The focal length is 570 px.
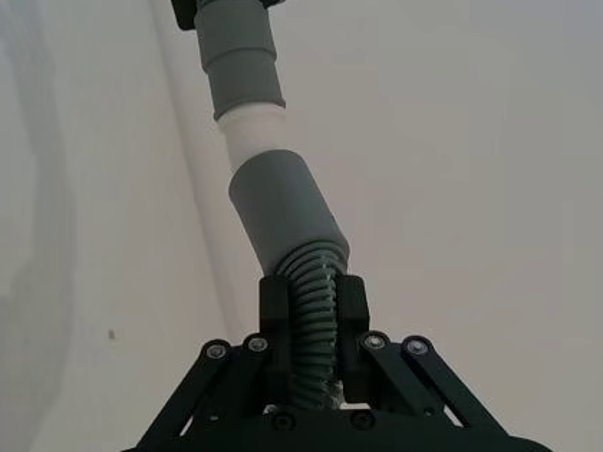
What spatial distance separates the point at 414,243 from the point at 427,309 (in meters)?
0.056

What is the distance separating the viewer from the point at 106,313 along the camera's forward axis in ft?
0.925

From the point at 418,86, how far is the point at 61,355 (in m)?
0.373

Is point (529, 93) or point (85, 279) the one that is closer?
point (85, 279)

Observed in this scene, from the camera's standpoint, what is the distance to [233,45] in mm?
178

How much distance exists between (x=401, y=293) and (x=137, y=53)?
28.0cm

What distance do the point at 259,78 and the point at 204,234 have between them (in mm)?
233

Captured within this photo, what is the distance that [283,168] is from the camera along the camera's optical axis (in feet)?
0.568

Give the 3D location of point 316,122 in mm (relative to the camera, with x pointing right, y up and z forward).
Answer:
(13, 93, 507)

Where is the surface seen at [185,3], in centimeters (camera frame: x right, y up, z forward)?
(-3.8, 7.4, 18.6)

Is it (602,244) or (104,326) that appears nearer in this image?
(104,326)

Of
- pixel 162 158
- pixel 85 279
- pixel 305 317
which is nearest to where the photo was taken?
pixel 305 317

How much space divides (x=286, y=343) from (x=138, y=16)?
12.76 inches

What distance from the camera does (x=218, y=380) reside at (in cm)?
14.3

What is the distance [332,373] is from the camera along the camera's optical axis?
0.511 feet

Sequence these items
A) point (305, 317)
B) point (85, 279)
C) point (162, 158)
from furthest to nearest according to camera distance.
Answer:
point (162, 158), point (85, 279), point (305, 317)

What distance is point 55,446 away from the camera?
23.4 centimetres

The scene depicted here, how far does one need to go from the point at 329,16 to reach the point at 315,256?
40.3 cm

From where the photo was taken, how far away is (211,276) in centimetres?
39.2

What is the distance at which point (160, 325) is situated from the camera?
1.054 feet

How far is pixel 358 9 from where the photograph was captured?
0.512 metres

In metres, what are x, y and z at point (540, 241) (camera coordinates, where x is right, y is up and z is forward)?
(0.202, -0.013, 0.482)

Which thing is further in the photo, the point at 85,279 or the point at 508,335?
the point at 508,335
